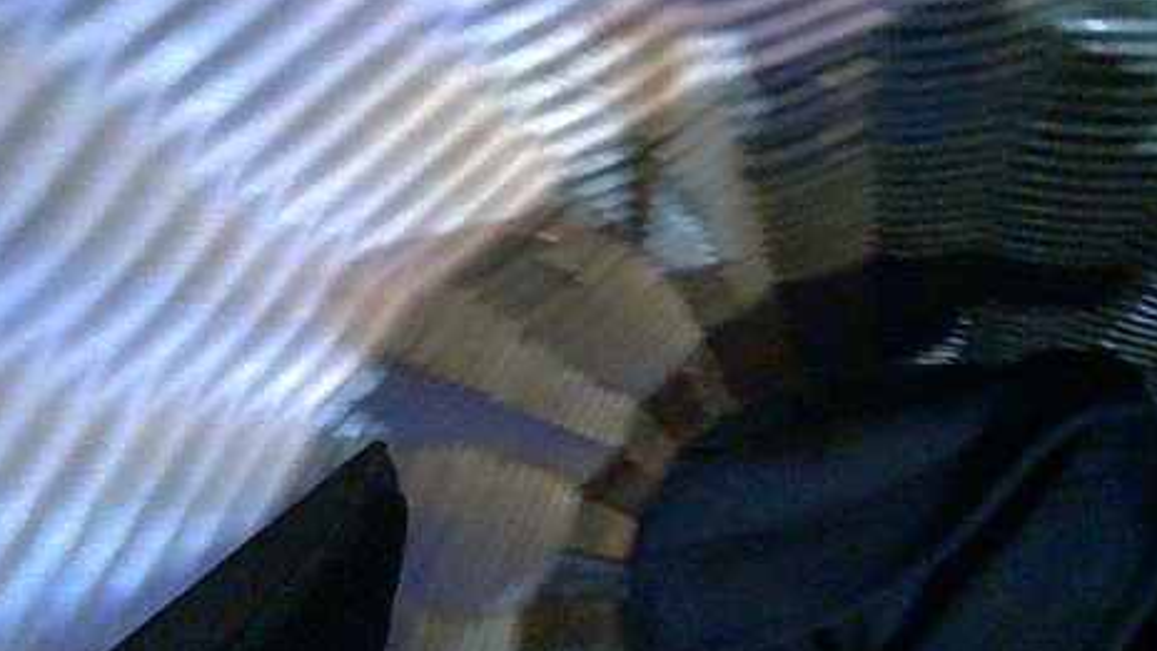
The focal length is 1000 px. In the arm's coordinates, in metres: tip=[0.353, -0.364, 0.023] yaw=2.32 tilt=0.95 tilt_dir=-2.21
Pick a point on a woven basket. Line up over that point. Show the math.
Woven basket: pixel (280, 73)
Going straight down, the gripper lands at: (903, 592)
Offset right in the image ≈ -0.069 m
Offset up in the image ≈ 0.055 m
Image right, in the arm's axes = (cos(yaw), sin(yaw)) = (cos(2.32), sin(2.32)) = (-0.681, 0.732)
Image up, in the arm's axes = (-sin(yaw), cos(yaw)) = (-0.732, -0.681)
Move = offset right × image right + offset up × image up = -0.069 × (-0.681, 0.732) + 0.055 × (-0.732, -0.681) = (0.007, -0.088) m
Goal = tip + move = (0.353, -0.364) + (0.007, -0.088) = (0.360, -0.452) m
Distance to move = √(0.007² + (-0.088)²) = 0.088 m
Lined up already (within 0.02 m)? 0.088 ≥ 0.02, so no
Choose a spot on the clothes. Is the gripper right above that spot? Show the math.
Clothes: pixel (981, 597)
Going straight down, the gripper lands at: (903, 592)
Offset right in the image ≈ 0.023 m
Offset up in the image ≈ -0.001 m
Image right, in the arm's axes = (cos(yaw), sin(yaw)) = (cos(2.32), sin(2.32)) = (-0.681, 0.732)
Image up, in the arm's axes = (-sin(yaw), cos(yaw)) = (-0.732, -0.681)
Move = offset right × image right + offset up × image up = 0.023 × (-0.681, 0.732) + (-0.001) × (-0.732, -0.681) = (-0.015, 0.018) m
Goal = tip + move = (0.353, -0.364) + (-0.015, 0.018) = (0.338, -0.346) m
Distance to move = √((-0.015)² + 0.018²) = 0.023 m
Lined up (within 0.02 m)? 0.023 ≥ 0.02, so no
